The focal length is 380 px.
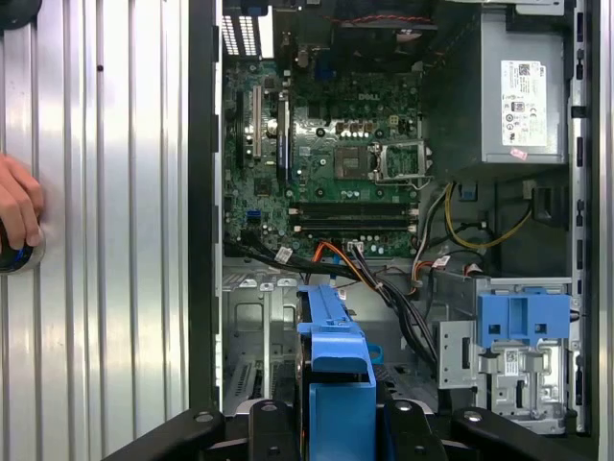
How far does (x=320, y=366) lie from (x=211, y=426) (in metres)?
0.037

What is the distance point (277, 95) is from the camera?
0.464 meters

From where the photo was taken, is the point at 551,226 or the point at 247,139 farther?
the point at 247,139

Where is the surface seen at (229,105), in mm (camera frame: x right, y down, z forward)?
(-93, -161, 466)

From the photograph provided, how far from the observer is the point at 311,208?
18.44 inches

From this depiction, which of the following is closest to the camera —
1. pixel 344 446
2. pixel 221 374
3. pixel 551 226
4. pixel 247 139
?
pixel 344 446

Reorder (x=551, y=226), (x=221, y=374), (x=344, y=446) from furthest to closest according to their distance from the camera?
1. (x=551, y=226)
2. (x=221, y=374)
3. (x=344, y=446)

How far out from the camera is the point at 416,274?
0.461m

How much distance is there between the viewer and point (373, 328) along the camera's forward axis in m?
0.498

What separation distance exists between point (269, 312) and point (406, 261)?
0.615 ft

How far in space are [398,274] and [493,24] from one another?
0.287 m

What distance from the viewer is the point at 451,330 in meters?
0.337

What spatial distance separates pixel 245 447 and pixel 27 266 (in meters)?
0.481

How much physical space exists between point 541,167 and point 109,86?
0.506 metres

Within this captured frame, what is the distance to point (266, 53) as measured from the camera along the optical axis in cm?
45.3

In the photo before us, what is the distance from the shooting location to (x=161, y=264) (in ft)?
1.581

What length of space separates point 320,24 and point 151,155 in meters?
0.261

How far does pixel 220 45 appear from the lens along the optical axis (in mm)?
318

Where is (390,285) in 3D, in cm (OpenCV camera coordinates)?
(9.6, 5.6, 42.9)

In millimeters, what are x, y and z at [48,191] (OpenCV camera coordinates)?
(-324, -56, 475)

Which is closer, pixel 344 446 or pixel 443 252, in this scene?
pixel 344 446

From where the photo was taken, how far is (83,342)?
47.5cm
